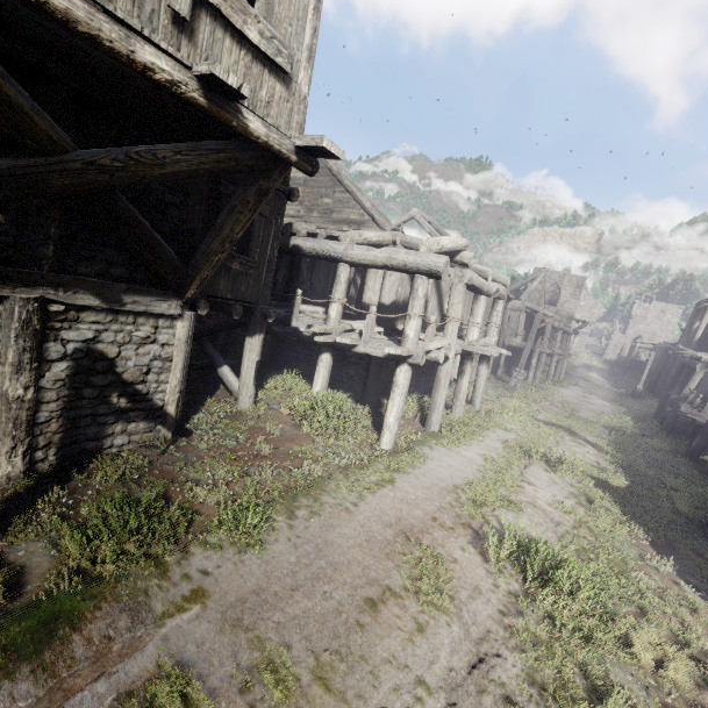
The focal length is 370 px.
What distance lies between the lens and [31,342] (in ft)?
16.9

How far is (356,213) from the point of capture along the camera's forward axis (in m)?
12.8

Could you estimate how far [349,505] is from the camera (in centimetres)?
644

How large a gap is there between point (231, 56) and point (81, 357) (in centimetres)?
476

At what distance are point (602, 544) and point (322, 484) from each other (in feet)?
17.6

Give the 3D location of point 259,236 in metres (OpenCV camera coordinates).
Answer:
(-2.10, -2.61, 8.28)

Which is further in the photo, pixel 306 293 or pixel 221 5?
pixel 306 293

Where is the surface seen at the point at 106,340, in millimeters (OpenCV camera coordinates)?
(-4036, -226, 6044)

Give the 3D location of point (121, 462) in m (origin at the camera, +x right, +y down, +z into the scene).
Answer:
(-3.90, 1.81, 6.22)

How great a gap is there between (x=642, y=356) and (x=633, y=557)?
69046mm

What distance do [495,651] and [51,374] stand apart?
7021 mm

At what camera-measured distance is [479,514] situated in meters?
7.02

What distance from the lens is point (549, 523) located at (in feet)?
23.7

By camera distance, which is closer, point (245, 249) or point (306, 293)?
point (245, 249)

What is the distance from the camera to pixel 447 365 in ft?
35.8

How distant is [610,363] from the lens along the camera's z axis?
6089cm

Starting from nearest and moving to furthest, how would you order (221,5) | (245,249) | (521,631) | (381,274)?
(221,5), (521,631), (245,249), (381,274)

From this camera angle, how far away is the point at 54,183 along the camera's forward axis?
13.4 feet

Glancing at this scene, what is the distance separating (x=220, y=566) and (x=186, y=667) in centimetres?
122

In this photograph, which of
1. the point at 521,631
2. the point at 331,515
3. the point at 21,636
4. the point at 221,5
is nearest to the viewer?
the point at 21,636

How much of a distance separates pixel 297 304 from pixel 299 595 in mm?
8060

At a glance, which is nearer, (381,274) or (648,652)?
(648,652)

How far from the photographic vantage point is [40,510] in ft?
16.1
